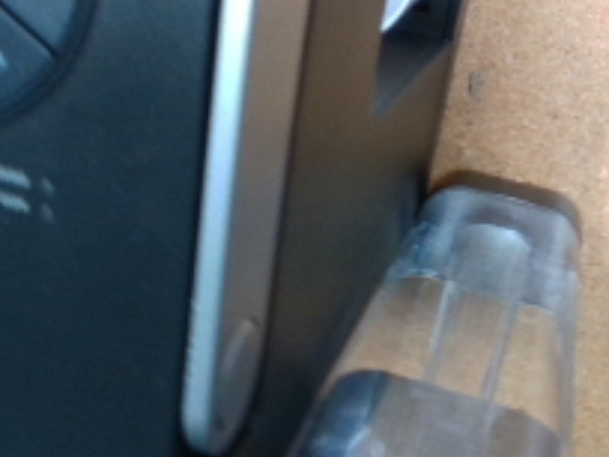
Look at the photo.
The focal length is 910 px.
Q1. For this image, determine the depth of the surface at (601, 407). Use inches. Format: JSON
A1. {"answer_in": 19}

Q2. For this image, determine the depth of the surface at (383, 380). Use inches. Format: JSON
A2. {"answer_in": 11}

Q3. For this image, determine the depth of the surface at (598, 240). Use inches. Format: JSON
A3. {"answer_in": 18}

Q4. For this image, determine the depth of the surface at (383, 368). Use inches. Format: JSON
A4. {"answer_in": 11}

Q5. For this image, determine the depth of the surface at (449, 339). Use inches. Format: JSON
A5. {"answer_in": 13}

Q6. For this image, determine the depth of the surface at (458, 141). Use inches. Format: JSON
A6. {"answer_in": 18}

